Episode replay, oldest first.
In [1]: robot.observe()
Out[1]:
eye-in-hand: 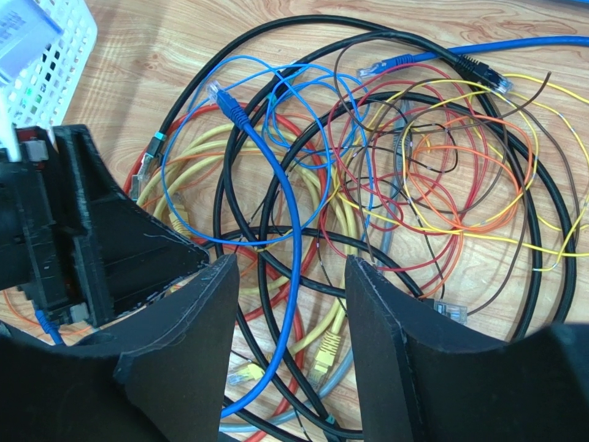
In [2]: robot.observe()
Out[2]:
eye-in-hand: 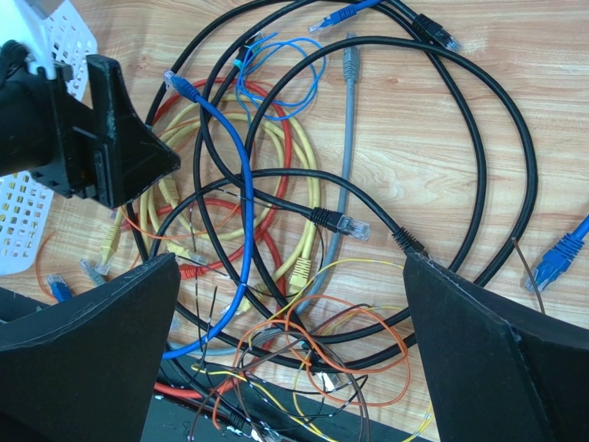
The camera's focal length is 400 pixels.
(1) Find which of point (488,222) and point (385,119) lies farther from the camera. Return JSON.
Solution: {"answer": "point (385,119)"}
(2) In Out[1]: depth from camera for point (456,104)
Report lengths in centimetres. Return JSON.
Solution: {"answer_cm": 30.4}
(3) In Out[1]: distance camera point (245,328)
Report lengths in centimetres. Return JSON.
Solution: {"answer_cm": 29.3}
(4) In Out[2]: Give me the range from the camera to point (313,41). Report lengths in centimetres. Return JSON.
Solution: {"answer_cm": 35.8}
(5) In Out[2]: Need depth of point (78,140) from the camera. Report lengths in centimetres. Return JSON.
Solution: {"answer_cm": 25.7}
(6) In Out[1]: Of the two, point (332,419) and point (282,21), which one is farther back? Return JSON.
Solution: {"answer": "point (282,21)"}
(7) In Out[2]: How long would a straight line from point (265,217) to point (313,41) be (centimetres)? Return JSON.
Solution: {"answer_cm": 16.7}
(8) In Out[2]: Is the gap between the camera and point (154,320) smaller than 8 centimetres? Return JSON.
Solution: {"answer": false}
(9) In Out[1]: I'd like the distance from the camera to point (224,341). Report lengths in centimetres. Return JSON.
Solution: {"answer_cm": 12.3}
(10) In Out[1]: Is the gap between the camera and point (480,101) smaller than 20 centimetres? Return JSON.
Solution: {"answer": false}
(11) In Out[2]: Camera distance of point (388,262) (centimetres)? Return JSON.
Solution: {"answer_cm": 29.6}
